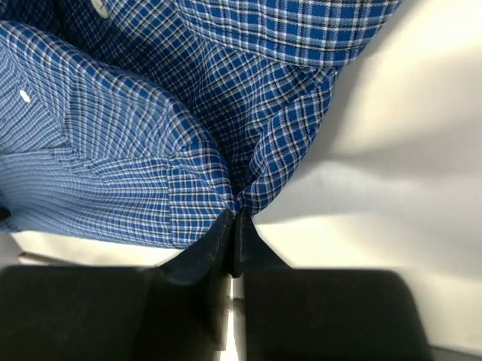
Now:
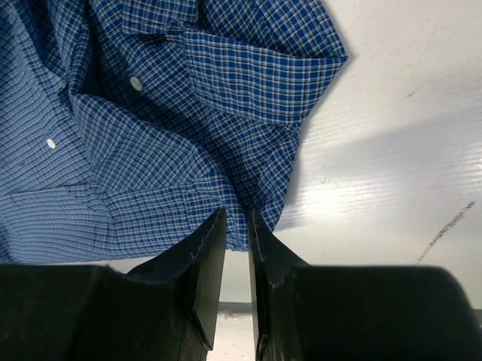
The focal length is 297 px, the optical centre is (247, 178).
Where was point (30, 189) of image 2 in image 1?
[17, 151]
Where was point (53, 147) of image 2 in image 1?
[27, 100]
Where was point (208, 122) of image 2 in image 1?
[203, 66]
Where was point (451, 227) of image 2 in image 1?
out of view
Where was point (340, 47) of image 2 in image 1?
out of view
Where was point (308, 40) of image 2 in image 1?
out of view
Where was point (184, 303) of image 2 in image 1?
on the gripper
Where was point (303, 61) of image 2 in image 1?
out of view
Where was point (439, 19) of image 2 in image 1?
out of view
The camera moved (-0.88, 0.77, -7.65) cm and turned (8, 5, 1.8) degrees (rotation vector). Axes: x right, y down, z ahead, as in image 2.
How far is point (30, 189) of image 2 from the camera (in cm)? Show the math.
Same point in image 1: (17, 151)
Lens distortion: small
Without the rotation = (17, 151) rotated by (-8, -5, -1.8) degrees = (-27, 200)
Shift in x = -27 - 30 = -57 px
Pixels from centre = -27 - 247 = -274 px
Depth = (focal length × move right - pixels from centre × move ahead) / shift = (297 × (-0.88) - (-274) × (-7.65)) / (-57) = (-261.36 - 2096.1) / (-57) = -2357.46 / (-57) = 41.4 cm
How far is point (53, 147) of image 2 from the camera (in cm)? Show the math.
Same point in image 1: (27, 100)
Lens distortion: small
Without the rotation = (27, 100) rotated by (-8, -5, -1.8) degrees = (-11, 147)
Shift in x = -11 - 53 = -64 px
Pixels from centre = -11 - 247 = -258 px
Depth = (focal length × move right - pixels from centre × move ahead) / shift = (297 × (-0.88) - (-258) × (-7.65)) / (-64) = (-261.36 - 1973.7) / (-64) = -2235.06 / (-64) = 34.9 cm
